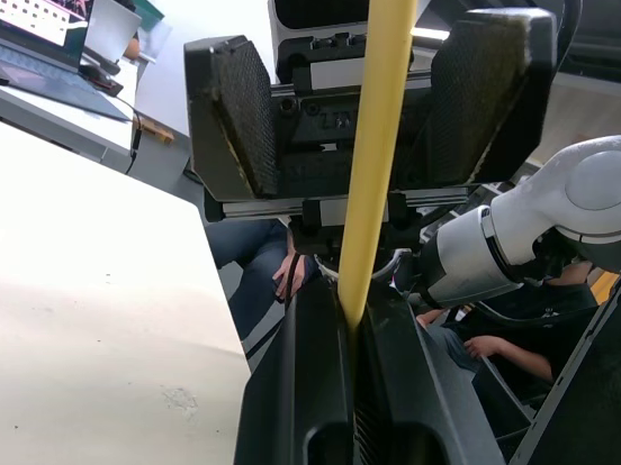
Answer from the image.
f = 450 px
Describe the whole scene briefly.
A close view shows black gripper parts with a long yellow strip running between them, beside a pale tabletop. A white robot arm is on the right, and a laptop sits on a desk in the upper left. Parts of seated people are visible in the background.
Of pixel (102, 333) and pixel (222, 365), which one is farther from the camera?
pixel (222, 365)
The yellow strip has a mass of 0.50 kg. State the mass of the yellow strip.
The yellow strip has a mass of 0.50 kg.
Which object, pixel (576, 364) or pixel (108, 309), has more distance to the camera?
pixel (108, 309)
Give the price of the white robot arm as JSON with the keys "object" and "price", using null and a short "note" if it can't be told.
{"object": "white robot arm", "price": null, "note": "The price can't be told from the photo."}
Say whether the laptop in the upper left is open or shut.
The laptop is open, with its screen lit.
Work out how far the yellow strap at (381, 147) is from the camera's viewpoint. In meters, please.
0.065
